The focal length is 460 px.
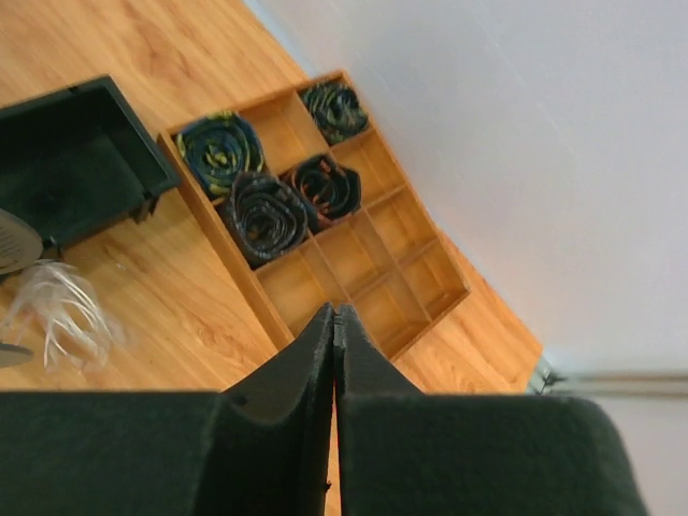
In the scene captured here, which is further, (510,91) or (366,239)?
(366,239)

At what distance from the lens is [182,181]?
0.488 m

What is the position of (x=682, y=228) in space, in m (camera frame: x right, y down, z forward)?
(0.359, -0.031, 0.477)

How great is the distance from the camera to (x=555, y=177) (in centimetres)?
52.9

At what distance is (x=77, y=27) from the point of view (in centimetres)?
50.2

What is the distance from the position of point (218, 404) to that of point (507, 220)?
2.053 ft

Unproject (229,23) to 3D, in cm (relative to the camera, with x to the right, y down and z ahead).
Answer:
(-14.7, -30.3, 59.5)

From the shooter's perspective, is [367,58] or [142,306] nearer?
[142,306]

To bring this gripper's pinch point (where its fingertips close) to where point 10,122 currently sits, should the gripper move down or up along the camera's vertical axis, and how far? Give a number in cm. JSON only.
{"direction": "up", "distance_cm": 13.2}

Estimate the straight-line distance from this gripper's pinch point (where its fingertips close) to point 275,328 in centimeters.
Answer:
36.3

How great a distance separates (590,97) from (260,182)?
13.56 inches

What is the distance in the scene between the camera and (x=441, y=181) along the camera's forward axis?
2.096 feet

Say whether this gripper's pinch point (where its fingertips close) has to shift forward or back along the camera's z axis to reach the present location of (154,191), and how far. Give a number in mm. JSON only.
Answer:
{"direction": "forward", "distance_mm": 276}

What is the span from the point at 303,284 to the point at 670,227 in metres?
0.412

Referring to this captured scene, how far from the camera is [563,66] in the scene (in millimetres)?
443

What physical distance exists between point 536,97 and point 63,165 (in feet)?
1.602

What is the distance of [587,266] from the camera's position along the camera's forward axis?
1.920 feet

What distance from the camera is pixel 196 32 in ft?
1.868

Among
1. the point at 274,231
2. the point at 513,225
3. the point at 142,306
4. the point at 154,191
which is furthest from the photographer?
the point at 513,225

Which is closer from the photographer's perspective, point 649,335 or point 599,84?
point 599,84

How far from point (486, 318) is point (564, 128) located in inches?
12.44

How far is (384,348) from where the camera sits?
57.2 cm

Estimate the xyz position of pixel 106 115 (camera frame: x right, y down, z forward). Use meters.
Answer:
(-0.234, -0.141, 0.459)

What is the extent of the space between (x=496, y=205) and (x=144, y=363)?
0.461m

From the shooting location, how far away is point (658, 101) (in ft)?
1.356

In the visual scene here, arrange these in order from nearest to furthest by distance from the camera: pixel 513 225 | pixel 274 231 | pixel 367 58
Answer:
pixel 274 231 < pixel 367 58 < pixel 513 225

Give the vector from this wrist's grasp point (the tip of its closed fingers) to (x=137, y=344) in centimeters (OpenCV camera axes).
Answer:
(-20.3, 6.7, 31.3)
